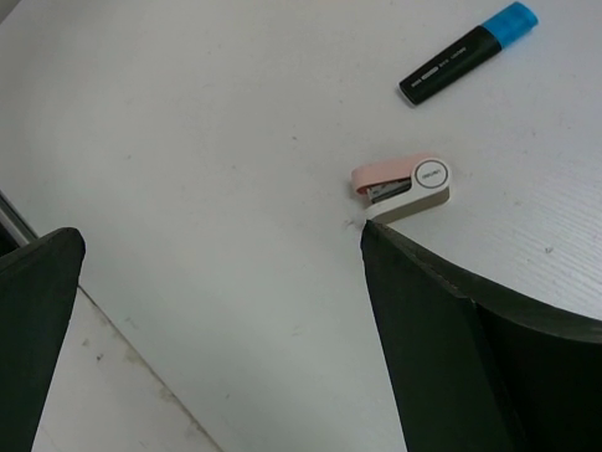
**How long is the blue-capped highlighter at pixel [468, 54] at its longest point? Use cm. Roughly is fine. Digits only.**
11

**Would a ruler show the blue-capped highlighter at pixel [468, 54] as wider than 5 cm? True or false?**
false

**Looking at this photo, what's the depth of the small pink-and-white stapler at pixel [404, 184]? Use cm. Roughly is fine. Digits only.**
34

